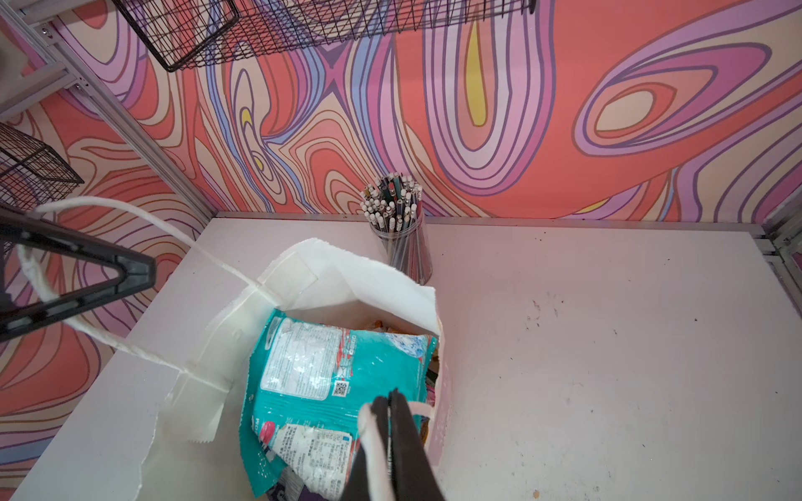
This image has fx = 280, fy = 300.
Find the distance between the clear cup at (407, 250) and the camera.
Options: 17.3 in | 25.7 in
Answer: 17.3 in
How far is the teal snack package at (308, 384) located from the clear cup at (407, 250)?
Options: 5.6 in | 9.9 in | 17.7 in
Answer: 9.9 in
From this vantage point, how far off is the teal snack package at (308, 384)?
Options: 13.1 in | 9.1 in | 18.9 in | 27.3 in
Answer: 9.1 in
